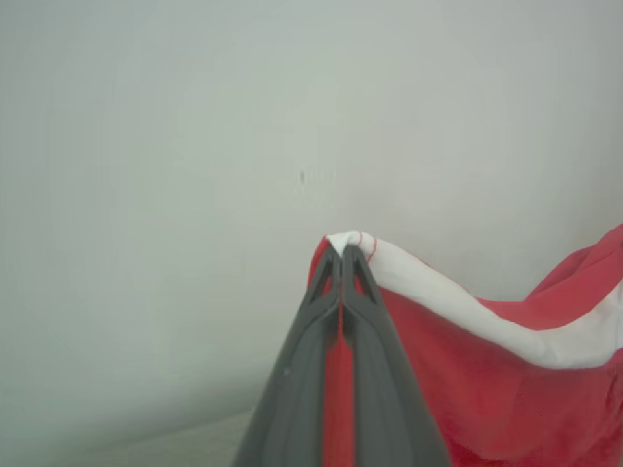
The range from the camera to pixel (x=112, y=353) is 41.5 centimetres.
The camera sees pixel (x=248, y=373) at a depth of 49.1 centimetres.
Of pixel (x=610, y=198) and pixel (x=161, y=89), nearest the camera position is pixel (x=161, y=89).
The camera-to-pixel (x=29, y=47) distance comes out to 27.5 centimetres.
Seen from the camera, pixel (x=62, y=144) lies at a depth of 31.1 centimetres.
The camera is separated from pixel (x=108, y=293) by 38.3 centimetres.
